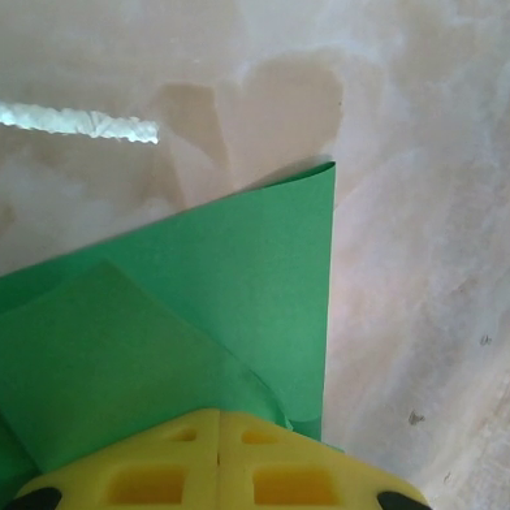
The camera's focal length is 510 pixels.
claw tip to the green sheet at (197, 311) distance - 3 cm
